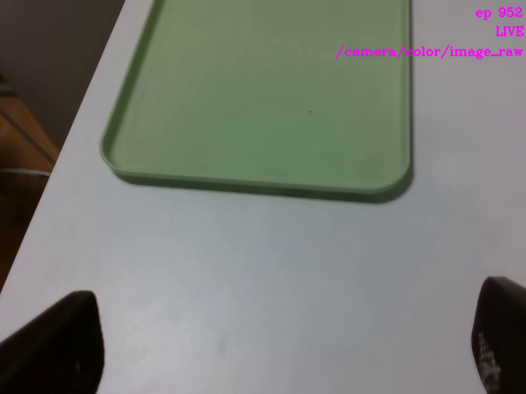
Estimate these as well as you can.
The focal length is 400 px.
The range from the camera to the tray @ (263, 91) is 38 centimeters.
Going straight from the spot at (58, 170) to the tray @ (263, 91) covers 19 centimeters.
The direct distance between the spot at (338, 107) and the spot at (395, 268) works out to 15 centimeters.
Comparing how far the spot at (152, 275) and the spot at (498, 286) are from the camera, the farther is the spot at (152, 275).
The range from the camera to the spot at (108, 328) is 28 centimeters.
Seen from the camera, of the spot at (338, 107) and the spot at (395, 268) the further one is the spot at (338, 107).
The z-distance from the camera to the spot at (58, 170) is 35 centimeters.
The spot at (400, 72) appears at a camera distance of 37 centimeters.
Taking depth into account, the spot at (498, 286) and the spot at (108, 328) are 26 centimeters apart.
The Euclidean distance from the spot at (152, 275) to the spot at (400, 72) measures 28 centimeters.
